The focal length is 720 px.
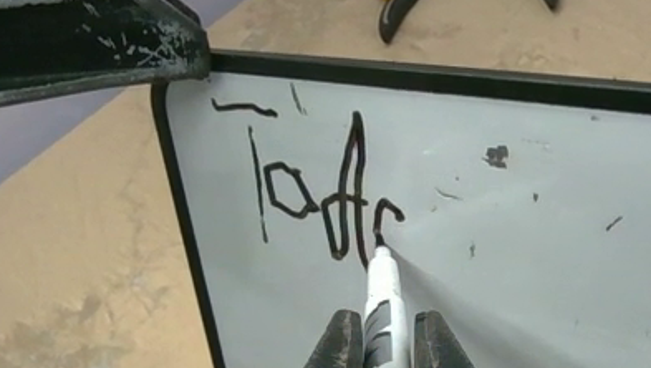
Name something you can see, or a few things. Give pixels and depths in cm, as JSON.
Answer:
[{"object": "white marker", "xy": [381, 340], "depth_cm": 13.7}]

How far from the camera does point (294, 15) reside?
60.1cm

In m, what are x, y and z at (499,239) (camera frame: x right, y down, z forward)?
(0.044, 0.014, 0.176)

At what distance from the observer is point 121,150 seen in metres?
0.564

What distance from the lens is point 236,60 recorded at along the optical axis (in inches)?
8.06

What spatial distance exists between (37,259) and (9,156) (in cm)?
13.2

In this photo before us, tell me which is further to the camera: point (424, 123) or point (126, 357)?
point (126, 357)

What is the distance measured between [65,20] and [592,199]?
0.444 ft

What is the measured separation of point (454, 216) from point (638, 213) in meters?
0.047

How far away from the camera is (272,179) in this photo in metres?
0.215

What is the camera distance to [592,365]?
17.4 centimetres

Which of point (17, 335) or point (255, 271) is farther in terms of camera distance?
point (17, 335)

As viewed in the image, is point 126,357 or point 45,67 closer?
point 45,67

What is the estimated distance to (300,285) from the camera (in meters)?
0.227

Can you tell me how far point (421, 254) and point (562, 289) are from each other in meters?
0.040

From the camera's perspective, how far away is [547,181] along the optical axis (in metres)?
0.162

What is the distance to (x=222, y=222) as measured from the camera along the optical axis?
236mm

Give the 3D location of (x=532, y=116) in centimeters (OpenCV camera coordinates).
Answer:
(4.6, -1.5, 15.8)
